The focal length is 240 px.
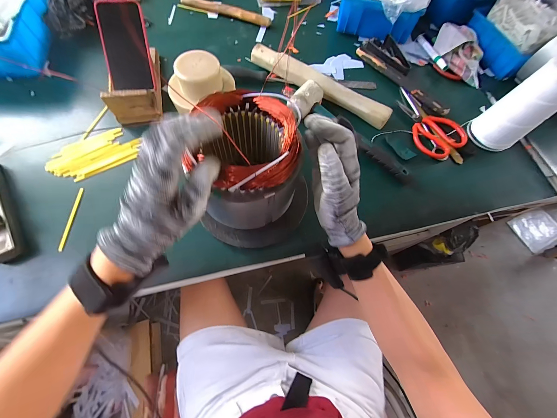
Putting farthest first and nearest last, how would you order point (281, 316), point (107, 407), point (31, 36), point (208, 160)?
point (281, 316), point (107, 407), point (31, 36), point (208, 160)

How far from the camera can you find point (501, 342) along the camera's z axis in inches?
41.48

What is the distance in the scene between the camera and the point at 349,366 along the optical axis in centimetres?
46.2

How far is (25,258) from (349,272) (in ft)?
1.628

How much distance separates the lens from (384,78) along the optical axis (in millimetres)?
566

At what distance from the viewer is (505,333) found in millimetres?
1043

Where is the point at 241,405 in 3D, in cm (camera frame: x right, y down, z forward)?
(-5.9, 30.9, 38.0)

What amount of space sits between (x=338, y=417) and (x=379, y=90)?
0.630m

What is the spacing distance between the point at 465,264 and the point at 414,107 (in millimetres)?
937

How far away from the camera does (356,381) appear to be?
1.485 ft

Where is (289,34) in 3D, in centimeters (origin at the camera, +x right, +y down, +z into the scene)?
(2.7, -44.8, 61.8)

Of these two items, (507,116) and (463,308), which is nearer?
(507,116)

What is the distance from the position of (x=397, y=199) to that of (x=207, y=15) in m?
0.656

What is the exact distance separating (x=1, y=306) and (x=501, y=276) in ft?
5.374

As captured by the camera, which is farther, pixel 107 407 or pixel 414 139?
pixel 107 407

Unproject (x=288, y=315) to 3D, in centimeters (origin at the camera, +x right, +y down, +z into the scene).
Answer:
(4.4, 45.5, 102.7)

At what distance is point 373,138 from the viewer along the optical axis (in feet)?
1.638

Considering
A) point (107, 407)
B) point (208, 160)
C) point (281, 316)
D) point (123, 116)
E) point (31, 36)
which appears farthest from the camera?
point (281, 316)

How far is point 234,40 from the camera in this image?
1.960 feet

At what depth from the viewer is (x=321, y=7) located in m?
0.650

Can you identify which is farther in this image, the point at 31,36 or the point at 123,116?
the point at 31,36

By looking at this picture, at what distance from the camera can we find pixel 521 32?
51.8 cm

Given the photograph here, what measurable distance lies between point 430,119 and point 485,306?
98.8cm
